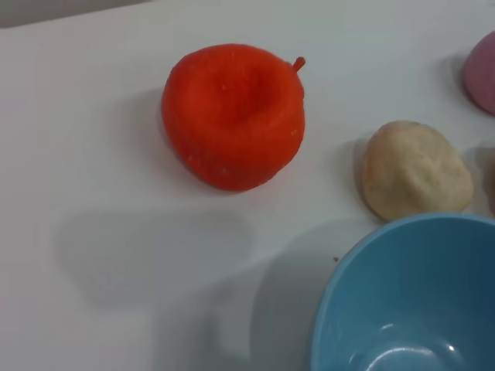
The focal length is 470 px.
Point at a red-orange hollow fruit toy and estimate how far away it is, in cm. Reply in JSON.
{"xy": [232, 114], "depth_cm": 24.8}
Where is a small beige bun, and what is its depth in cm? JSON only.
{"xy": [416, 169], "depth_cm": 26.7}
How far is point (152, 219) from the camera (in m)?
0.262
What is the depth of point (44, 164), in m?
0.266
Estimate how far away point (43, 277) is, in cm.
23.7
